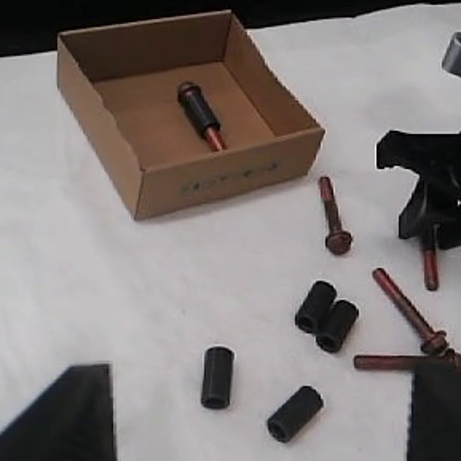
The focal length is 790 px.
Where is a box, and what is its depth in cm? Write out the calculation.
Position in the image: (118, 70)
Edge pixels: (84, 130), (279, 83)
Span in the image = sqrt((279 - 84)**2 + (130 - 83)**2) = 201 px
Physical span ~ 16.1 cm
Depth = focal length * physical span / span in the image = 790 * 16.1 / 201 = 63.3 cm
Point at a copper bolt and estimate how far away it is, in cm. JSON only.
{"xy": [364, 361], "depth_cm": 52.2}
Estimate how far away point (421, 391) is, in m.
0.109
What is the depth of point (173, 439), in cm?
46.3
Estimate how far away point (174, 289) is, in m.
0.532
